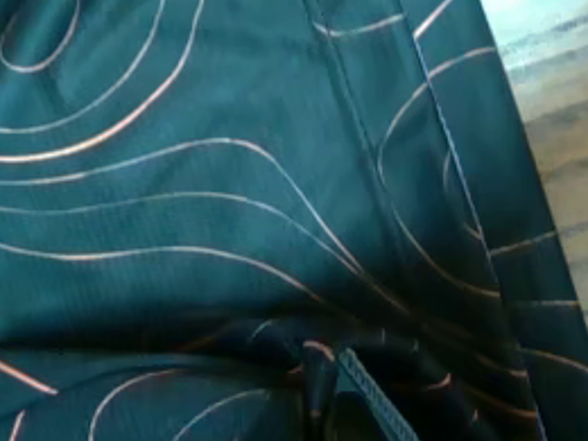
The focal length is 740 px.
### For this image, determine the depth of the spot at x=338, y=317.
Maybe 6.6 inches.

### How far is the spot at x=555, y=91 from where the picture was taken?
Estimated at 5.8 inches.

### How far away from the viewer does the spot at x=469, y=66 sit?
Roughly 6.0 inches from the viewpoint.

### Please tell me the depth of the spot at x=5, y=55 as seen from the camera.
The camera is 7.0 inches from the spot at x=5, y=55.

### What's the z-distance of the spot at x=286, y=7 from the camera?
Roughly 6.3 inches.

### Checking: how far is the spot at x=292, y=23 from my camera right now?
Its depth is about 6.3 inches.

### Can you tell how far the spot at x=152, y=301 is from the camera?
Estimated at 7.1 inches.

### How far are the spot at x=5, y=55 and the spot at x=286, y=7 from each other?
The distance is about 2.8 inches.

